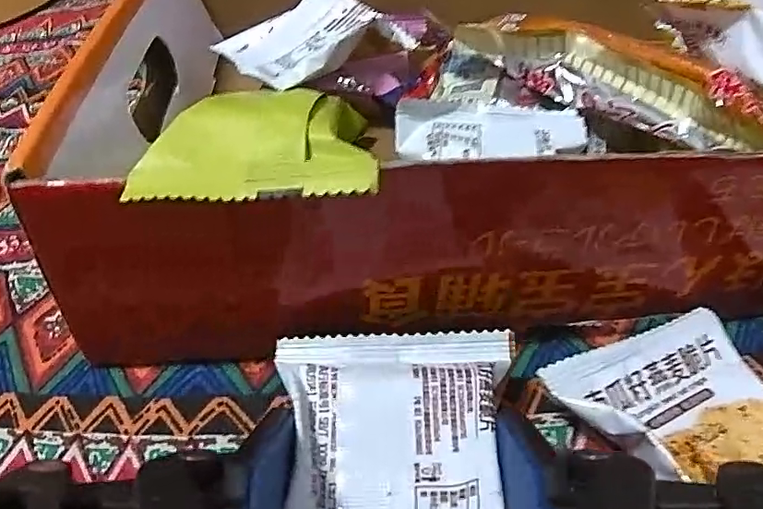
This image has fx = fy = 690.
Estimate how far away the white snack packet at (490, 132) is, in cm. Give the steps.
Real size ~ 6.4 cm
Edges: (395, 128), (587, 138)
Size in pixels = sqrt((587 - 395)**2 + (138 - 128)**2) = 192 px
Depth = focal length * real size / size in pixels = 690 * 6.4 / 192 = 23.0 cm
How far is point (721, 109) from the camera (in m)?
0.201
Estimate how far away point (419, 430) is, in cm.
15.2
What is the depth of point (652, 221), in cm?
17.5
